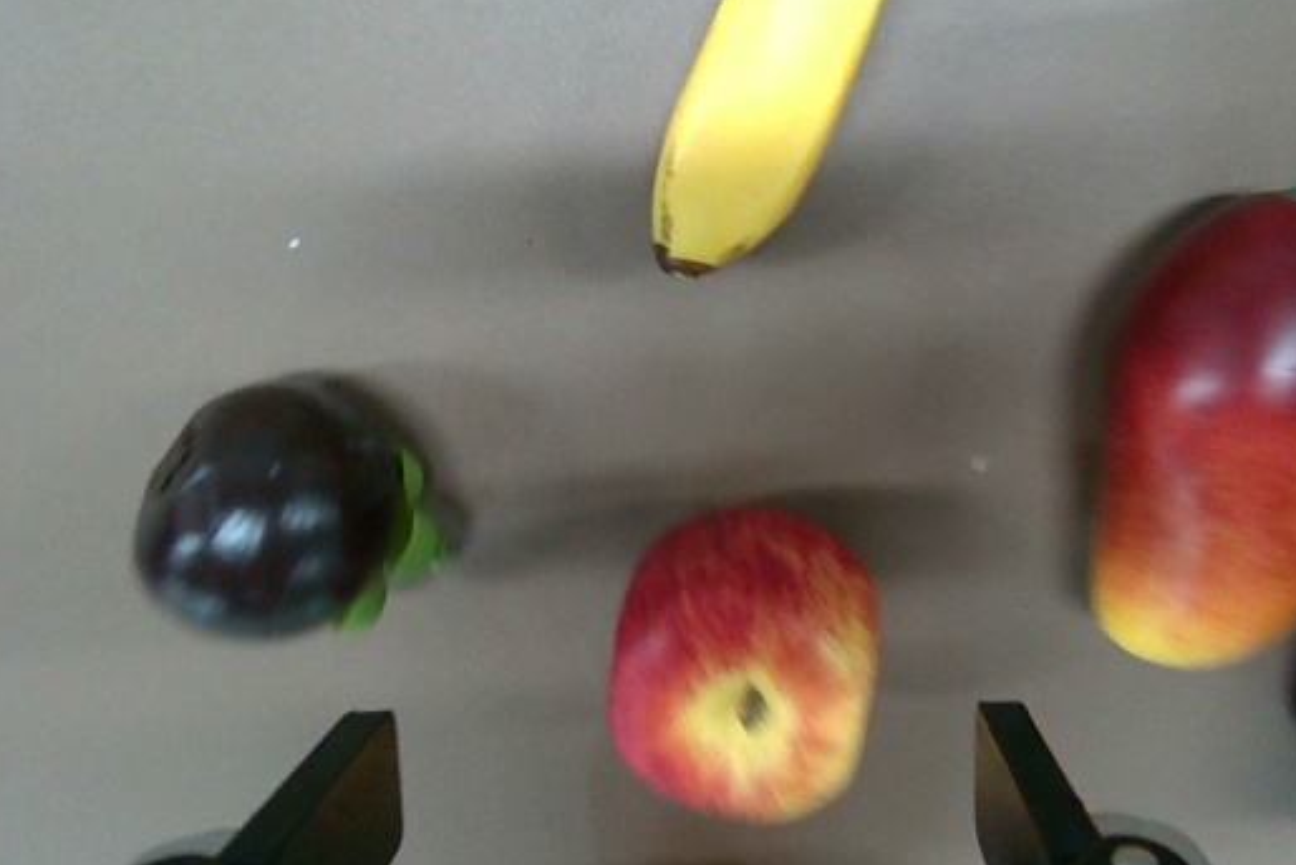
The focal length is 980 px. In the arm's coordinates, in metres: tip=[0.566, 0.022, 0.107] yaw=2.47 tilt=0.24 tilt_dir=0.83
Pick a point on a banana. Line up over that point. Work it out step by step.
Banana: at (760, 107)
Where the gripper would land: (722, 457)
Gap right in the picture ~ 0.012 m
Gap up in the picture ~ 0.095 m
Picture right, in the arm's axes = (cos(yaw), sin(yaw)) = (cos(2.47), sin(2.47)) = (-0.783, 0.622)
Picture up, in the arm's axes = (-sin(yaw), cos(yaw)) = (-0.622, -0.783)
Move = gap right * picture right + gap up * picture up = 0.012 * (-0.783, 0.622) + 0.095 * (-0.622, -0.783) = (-0.068, -0.067) m
New position = tip + move = (0.566, 0.022) + (-0.068, -0.067) = (0.498, -0.045) m
Length of the move = sqrt((-0.068)**2 + (-0.067)**2) = 0.095 m
Lined up before the move (within 0.02 m)? 0.095 >= 0.02, so no
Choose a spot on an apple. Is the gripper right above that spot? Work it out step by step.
Apple: at (750, 624)
Where the gripper would land: (722, 457)
Gap right in the picture ~ 0.009 m
Gap up in the picture ~ -0.016 m
Picture right, in the arm's axes = (cos(yaw), sin(yaw)) = (cos(2.47), sin(2.47)) = (-0.783, 0.622)
Picture up, in the arm's axes = (-sin(yaw), cos(yaw)) = (-0.622, -0.783)
Move = gap right * picture right + gap up * picture up = 0.009 * (-0.783, 0.622) + (-0.016) * (-0.622, -0.783) = (0.003, 0.018) m
New position = tip + move = (0.566, 0.022) + (0.003, 0.018) = (0.569, 0.040) m
Length of the move = sqrt(0.003**2 + 0.018**2) = 0.018 m
Lined up (within 0.02 m)? 0.018 < 0.02, so yes
